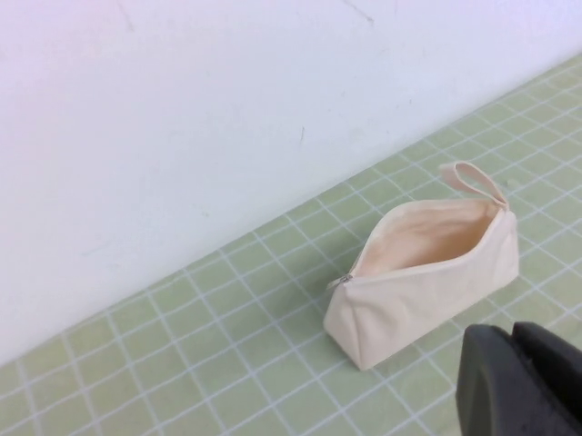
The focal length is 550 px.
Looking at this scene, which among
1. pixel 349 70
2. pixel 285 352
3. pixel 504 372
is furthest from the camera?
pixel 349 70

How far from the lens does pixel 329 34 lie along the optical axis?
0.601 meters

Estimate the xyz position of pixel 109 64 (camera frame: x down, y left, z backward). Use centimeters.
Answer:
(-14.0, 15.5, -48.2)

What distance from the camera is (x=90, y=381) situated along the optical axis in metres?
0.550

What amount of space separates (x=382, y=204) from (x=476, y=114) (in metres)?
0.253

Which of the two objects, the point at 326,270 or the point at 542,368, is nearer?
the point at 542,368

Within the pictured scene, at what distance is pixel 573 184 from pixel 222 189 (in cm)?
43.1

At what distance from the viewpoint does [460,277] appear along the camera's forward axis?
1.587 ft

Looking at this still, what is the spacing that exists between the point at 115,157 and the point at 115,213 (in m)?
0.064

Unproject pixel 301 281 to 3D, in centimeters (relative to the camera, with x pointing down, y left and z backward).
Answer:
(6.2, -1.6, -61.1)

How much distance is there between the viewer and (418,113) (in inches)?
29.96

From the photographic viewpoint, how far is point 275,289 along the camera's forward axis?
60.7 centimetres

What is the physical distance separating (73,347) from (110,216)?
146mm

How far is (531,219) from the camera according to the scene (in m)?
0.652

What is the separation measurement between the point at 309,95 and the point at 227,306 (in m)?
0.257

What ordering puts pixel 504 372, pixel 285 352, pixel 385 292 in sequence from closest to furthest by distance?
pixel 504 372
pixel 385 292
pixel 285 352

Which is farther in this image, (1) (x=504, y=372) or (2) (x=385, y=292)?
(2) (x=385, y=292)

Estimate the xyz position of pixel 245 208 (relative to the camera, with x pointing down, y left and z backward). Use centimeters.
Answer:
(-2.1, 5.2, -66.7)

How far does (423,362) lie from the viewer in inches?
20.00

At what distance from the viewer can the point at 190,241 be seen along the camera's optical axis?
0.645 m

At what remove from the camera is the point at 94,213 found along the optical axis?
55.5 centimetres

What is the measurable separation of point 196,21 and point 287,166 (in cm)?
21.7

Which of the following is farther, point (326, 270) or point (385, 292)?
point (326, 270)
